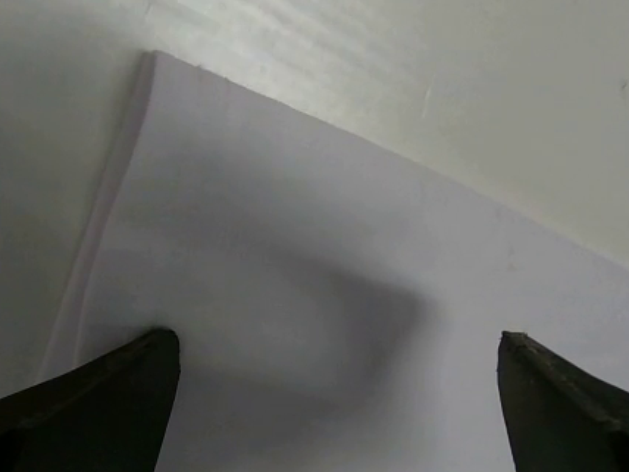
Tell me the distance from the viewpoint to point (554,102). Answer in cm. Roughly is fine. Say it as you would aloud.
Seventeen centimetres.
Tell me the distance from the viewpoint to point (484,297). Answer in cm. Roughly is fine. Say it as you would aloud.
Nineteen centimetres.
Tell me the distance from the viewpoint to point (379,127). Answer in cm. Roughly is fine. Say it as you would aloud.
Sixteen centimetres.
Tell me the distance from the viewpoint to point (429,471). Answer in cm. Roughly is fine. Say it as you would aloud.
Twenty centimetres.
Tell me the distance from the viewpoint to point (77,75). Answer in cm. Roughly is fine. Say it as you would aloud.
Thirteen centimetres.
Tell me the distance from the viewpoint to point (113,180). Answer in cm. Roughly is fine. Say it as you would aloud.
Fourteen centimetres.
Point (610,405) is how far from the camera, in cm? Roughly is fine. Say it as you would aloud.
Nine centimetres.
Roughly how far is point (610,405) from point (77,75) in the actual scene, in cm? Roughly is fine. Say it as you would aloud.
Twelve centimetres.
